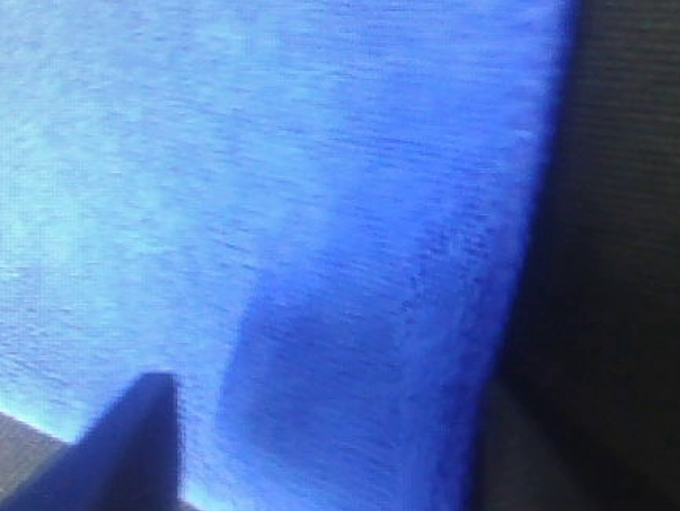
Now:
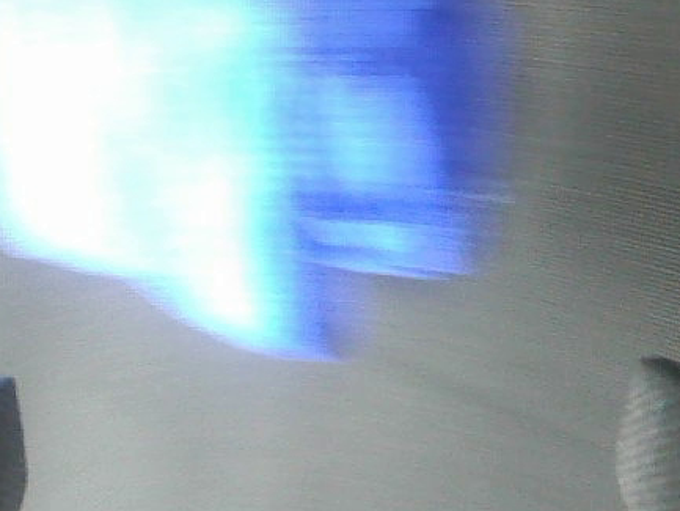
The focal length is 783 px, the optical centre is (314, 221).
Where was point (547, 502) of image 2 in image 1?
out of view
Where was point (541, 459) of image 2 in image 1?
out of view
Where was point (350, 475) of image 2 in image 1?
out of view
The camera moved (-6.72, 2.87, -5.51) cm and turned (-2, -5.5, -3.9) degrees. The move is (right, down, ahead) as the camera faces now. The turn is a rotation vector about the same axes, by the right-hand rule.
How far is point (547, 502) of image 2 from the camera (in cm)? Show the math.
Same point in image 1: out of view, so can't triangulate
Depth ≈ 23.1 cm
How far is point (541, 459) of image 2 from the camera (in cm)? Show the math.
Same point in image 1: out of view, so can't triangulate
Depth ≈ 23.0 cm
